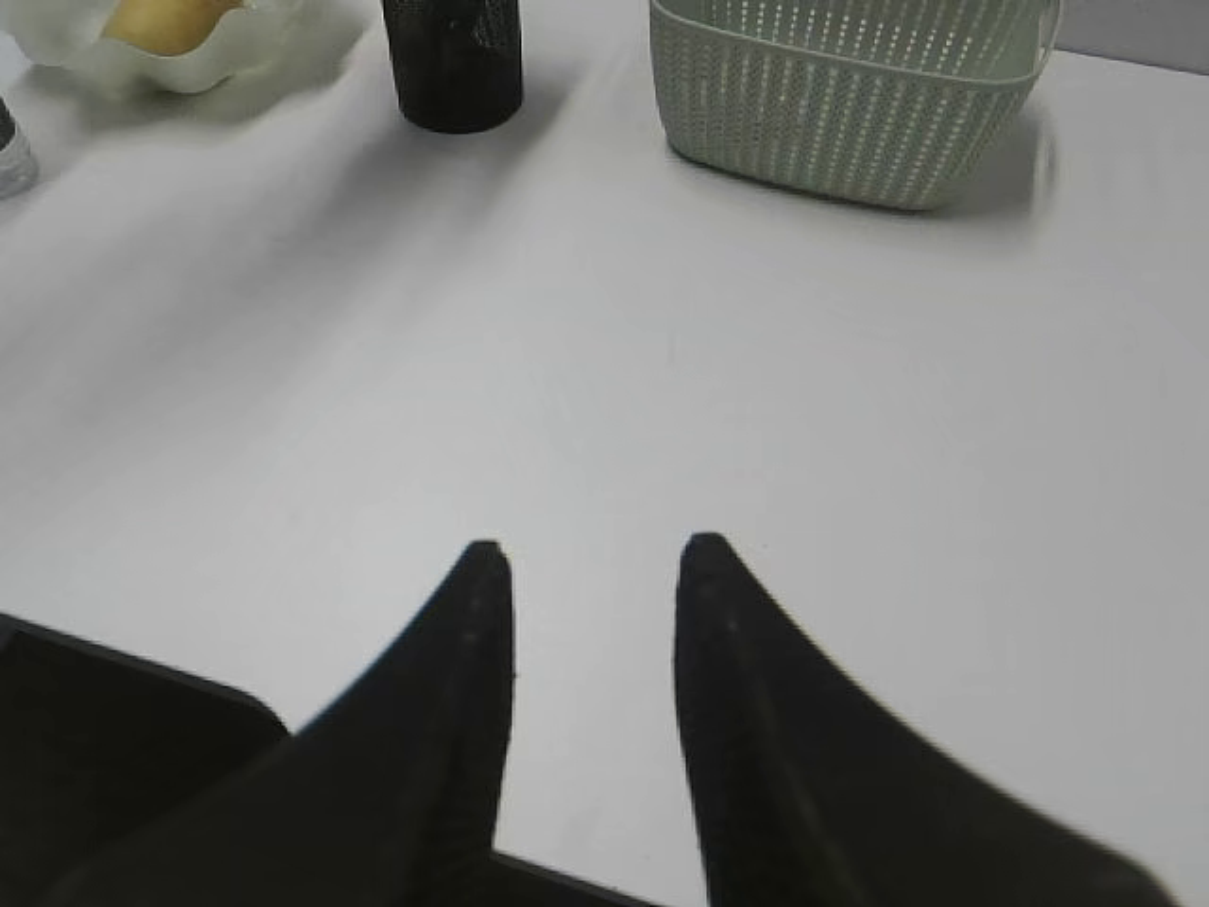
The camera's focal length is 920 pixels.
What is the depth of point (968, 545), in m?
0.380
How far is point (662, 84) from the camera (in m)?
0.500
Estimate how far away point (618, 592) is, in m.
0.365
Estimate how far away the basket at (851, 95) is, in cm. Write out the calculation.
True size ≈ 18.3 cm
Edges: (658, 105), (1021, 105)
Apparent size = 1021 - 658 = 363 px
Distance from the camera = focal length · true size / apparent size = 920 · 18.3 / 363 = 46.4 cm
